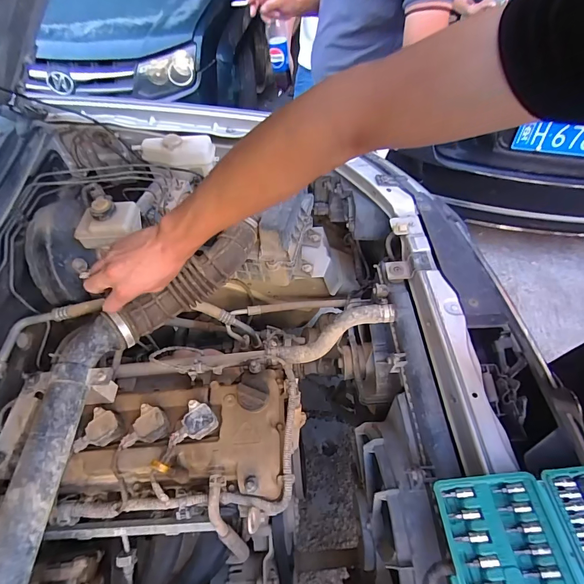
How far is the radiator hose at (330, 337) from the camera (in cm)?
66.8
